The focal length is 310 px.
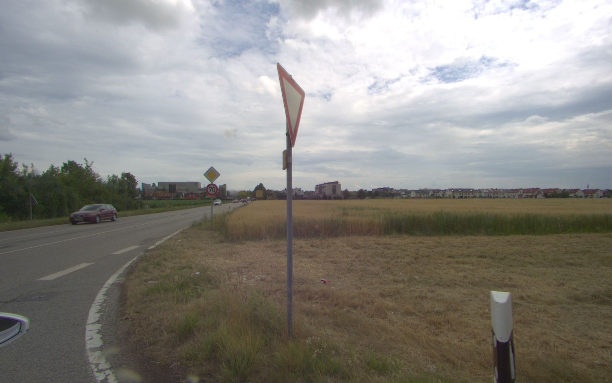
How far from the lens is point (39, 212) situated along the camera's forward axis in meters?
31.4

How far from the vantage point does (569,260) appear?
8.37 metres

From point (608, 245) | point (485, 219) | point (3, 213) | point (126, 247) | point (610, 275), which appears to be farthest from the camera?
point (3, 213)

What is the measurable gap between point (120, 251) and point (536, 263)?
37.5 ft

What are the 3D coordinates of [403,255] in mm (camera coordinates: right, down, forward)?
(2739, 1583, 8817)

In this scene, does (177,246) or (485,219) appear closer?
(177,246)

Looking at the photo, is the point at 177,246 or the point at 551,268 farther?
the point at 177,246

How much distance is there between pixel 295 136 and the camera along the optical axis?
342 centimetres

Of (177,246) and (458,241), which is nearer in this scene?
(177,246)

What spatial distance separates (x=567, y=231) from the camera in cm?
1510

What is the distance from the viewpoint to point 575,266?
791 centimetres

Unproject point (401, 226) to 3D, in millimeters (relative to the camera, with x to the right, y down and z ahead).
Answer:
(4427, 1314, 14573)

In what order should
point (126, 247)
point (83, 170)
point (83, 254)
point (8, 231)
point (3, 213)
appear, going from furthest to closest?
point (83, 170) → point (3, 213) → point (8, 231) → point (126, 247) → point (83, 254)

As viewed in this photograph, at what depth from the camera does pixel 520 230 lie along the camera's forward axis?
1491cm

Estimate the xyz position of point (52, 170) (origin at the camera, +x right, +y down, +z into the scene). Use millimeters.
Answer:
(-30954, -3189, 38208)

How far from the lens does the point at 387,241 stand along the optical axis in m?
11.7

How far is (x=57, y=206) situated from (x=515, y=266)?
137 feet

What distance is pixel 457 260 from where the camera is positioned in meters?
8.16

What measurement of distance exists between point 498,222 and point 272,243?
36.5 feet

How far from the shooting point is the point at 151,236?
43.9ft

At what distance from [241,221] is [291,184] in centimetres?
1130

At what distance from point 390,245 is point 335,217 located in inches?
197

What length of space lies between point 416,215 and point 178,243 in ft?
33.7
